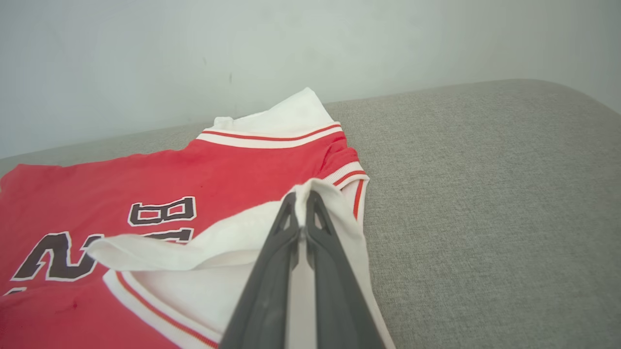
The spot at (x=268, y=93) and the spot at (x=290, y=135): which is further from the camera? The more distant is the spot at (x=268, y=93).
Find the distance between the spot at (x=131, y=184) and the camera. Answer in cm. Somewhere near 24.6 centimeters.
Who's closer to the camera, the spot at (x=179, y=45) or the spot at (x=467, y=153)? The spot at (x=467, y=153), I think.
